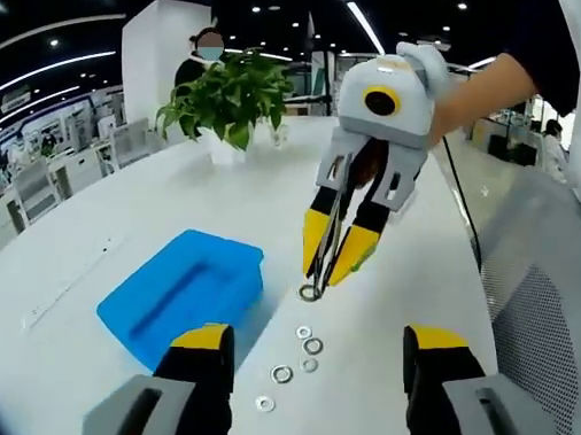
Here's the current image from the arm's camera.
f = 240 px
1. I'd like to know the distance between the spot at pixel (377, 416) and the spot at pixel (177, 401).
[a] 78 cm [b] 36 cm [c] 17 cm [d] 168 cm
c
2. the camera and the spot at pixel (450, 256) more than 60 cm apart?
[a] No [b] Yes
a
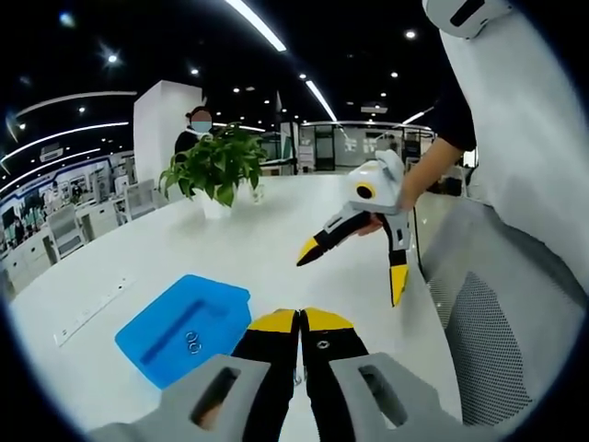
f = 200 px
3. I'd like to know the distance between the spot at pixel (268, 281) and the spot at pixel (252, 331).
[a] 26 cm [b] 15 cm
a
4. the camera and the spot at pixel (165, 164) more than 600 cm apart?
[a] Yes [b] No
b
